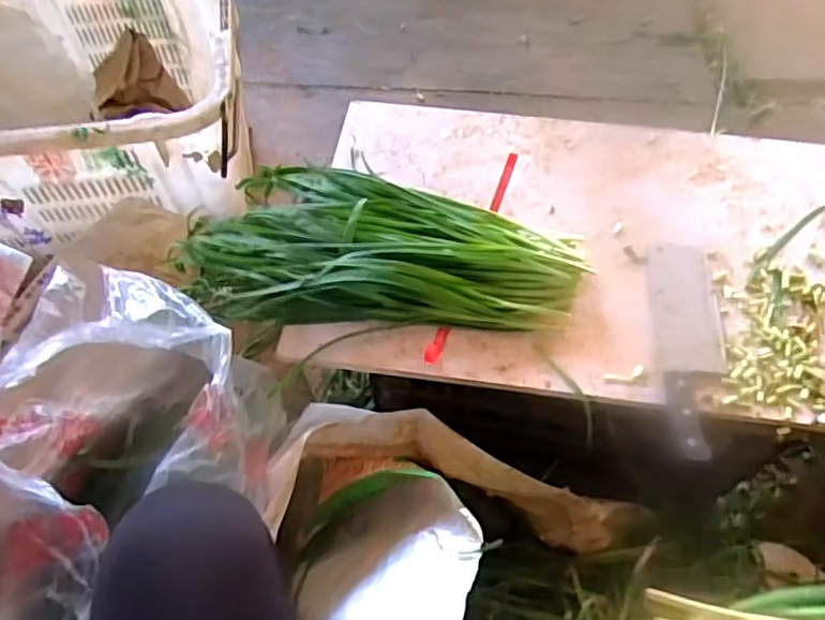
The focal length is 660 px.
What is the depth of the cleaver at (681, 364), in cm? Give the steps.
Opposite edges: (677, 244), (703, 461)
Actual span ≈ 22.3 cm
Span in pixels = √((703 - 677)² + (461 - 244)²) = 219 px
Depth = focal length · actual span / span in pixels = 660 · 22.3 / 219 = 67.2 cm
